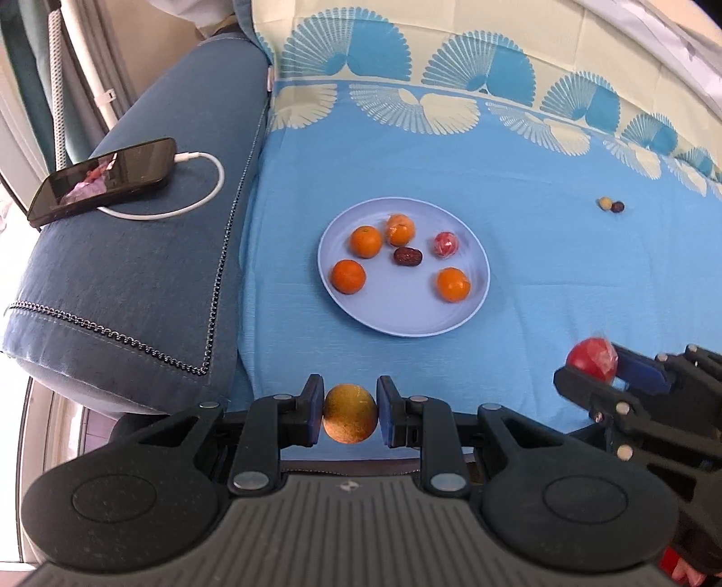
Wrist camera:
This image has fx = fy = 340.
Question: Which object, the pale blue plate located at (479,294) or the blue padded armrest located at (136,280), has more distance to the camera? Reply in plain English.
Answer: The pale blue plate.

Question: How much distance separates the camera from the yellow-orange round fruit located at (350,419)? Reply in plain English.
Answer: 126 millimetres or so.

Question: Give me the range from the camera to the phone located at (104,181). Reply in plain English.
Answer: 234 millimetres from the camera.

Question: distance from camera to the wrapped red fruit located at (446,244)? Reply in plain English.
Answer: About 395 millimetres from the camera.

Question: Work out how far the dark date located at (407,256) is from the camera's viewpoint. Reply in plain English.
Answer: 391 millimetres from the camera.

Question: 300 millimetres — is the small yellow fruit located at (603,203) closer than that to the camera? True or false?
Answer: False

